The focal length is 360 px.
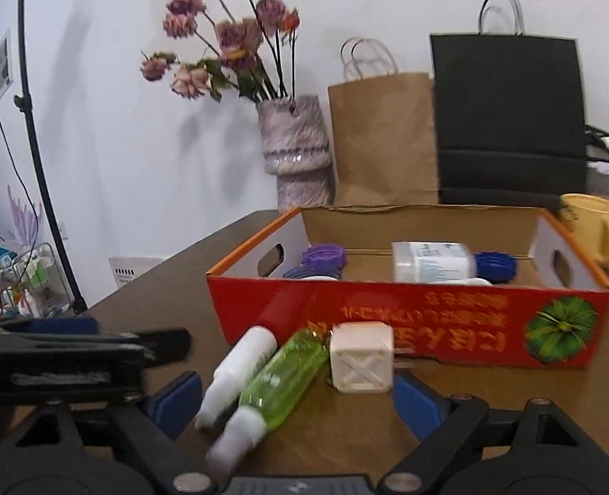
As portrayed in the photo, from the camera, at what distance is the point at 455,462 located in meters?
0.060

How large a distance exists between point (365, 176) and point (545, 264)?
14.92 inches

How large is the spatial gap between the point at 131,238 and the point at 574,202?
48.01 inches

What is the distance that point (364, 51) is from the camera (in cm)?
62.0

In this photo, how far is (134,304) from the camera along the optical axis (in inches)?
17.15

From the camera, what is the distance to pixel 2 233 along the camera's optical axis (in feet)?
5.930

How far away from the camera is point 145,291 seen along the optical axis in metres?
0.471

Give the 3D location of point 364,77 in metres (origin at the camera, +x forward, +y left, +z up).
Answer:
(0.640, -0.116, 0.335)

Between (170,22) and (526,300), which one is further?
(170,22)

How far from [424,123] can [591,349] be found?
0.464m

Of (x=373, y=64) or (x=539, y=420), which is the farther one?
(x=373, y=64)

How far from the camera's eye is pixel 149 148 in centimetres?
95.6

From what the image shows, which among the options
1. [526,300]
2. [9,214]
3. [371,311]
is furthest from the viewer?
[9,214]

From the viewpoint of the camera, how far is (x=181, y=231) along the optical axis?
1.014 m

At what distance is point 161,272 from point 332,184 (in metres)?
0.376

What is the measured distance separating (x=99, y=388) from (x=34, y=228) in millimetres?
1958

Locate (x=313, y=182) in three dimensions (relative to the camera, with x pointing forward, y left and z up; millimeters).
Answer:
(679, -17, 123)

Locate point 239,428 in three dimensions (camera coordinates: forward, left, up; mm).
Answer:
(188, 38, -104)

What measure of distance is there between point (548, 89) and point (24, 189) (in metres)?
2.102

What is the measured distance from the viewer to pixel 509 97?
45.1cm

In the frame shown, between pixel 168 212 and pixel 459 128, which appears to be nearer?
pixel 459 128

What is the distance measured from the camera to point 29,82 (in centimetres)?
113.9

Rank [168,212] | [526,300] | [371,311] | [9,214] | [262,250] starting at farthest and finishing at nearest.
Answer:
[9,214]
[168,212]
[262,250]
[371,311]
[526,300]
